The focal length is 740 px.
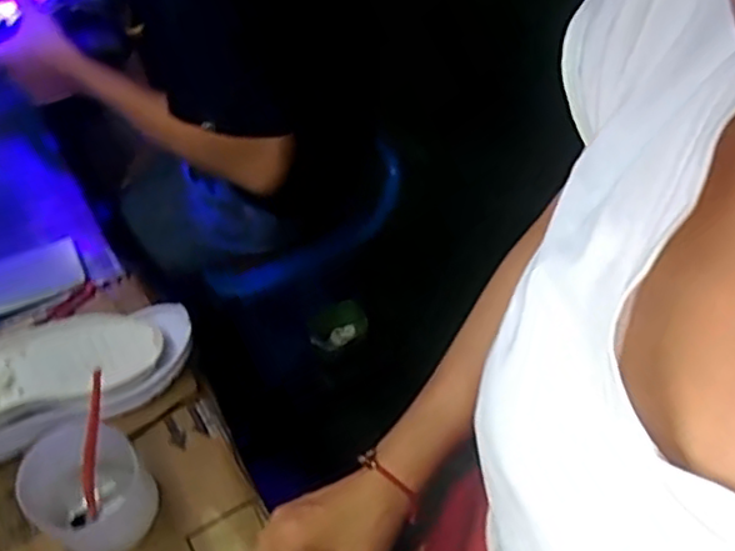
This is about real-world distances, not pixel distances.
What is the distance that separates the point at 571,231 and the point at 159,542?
1.699 feet

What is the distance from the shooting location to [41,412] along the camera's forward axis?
0.679 meters

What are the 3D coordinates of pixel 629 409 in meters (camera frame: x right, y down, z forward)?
(0.079, 0.040, 0.221)

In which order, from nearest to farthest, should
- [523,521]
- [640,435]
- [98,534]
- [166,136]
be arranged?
1. [640,435]
2. [523,521]
3. [98,534]
4. [166,136]

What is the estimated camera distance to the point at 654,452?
214mm

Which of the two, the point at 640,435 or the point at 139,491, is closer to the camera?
the point at 640,435

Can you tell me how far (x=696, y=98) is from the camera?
238 mm

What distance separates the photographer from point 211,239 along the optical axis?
1.061m

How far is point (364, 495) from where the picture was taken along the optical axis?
45.6 cm

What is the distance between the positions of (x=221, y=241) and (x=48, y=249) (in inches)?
10.70

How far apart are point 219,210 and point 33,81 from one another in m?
0.308

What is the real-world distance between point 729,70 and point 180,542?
587 mm

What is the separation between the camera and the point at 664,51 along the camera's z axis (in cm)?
27.1

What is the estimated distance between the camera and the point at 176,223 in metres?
1.039

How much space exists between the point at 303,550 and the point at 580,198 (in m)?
0.269

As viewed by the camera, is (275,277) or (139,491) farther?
(275,277)

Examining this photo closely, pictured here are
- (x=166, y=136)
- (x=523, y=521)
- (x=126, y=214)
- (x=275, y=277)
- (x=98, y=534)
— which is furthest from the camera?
(x=275, y=277)

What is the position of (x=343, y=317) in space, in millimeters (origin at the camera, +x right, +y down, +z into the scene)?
(-43, 75, 1298)

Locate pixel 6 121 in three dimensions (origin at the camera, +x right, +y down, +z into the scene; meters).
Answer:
(-0.478, -0.203, 0.976)

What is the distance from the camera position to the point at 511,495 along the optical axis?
0.277 meters

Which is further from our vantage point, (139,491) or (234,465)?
(234,465)

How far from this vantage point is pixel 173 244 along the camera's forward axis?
1034 millimetres

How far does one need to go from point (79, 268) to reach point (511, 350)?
67.4cm
